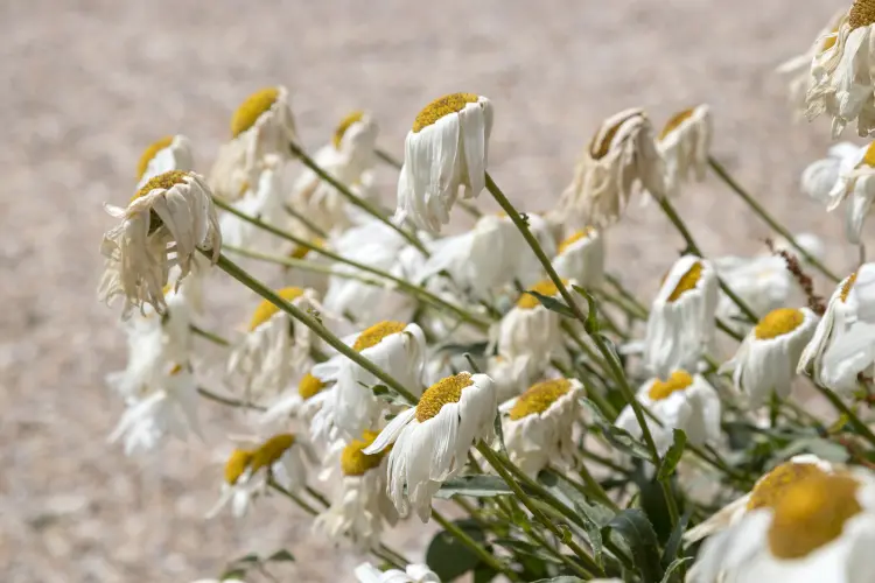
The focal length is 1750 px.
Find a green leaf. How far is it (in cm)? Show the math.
Pixel: (474, 486)
Opposite edges: (434, 494), (509, 486)
Size in the image = √((509 − 434)² + (494 − 486)²) = 75 px
Physical size ≈ 2.5 cm
Distance = focal length × physical size ÷ size in the image = 1750 × 2.5 ÷ 75 = 58.3 cm
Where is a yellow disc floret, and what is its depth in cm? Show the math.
Pixel: (812, 514)
Opposite edges: (771, 549), (854, 479)
Size in the image = √((854 − 771)² + (549 − 479)²) = 109 px
Physical size ≈ 2.4 cm
Distance = focal length × physical size ÷ size in the image = 1750 × 2.4 ÷ 109 = 38.5 cm
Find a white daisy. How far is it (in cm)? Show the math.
Pixel: (762, 493)
Opposite edges: (685, 540), (823, 459)
Size in the image = √((823 − 685)² + (540 − 459)²) = 160 px
Physical size ≈ 4.1 cm
Distance = focal length × physical size ÷ size in the image = 1750 × 4.1 ÷ 160 = 44.8 cm
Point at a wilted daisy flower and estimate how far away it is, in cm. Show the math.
Pixel: (435, 438)
Opposite edges: (391, 498), (483, 374)
Size in the image = √((483 − 391)² + (498 − 374)²) = 154 px
Physical size ≈ 4.7 cm
Distance = focal length × physical size ÷ size in the image = 1750 × 4.7 ÷ 154 = 53.4 cm
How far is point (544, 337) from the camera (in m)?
0.689
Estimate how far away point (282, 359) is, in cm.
68.4
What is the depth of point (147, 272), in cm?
53.4
